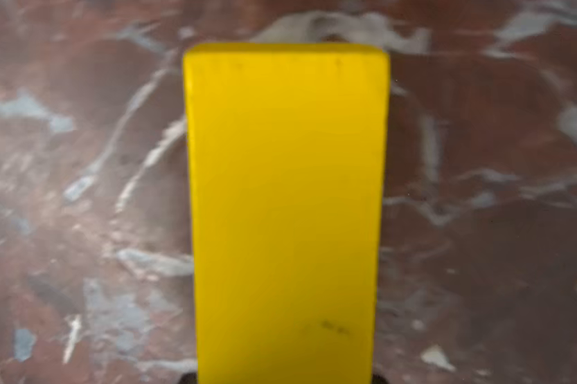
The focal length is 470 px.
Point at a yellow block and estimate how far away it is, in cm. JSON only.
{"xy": [287, 108], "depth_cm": 6.7}
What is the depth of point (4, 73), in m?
0.094
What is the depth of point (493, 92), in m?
0.096
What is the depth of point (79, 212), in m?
0.102
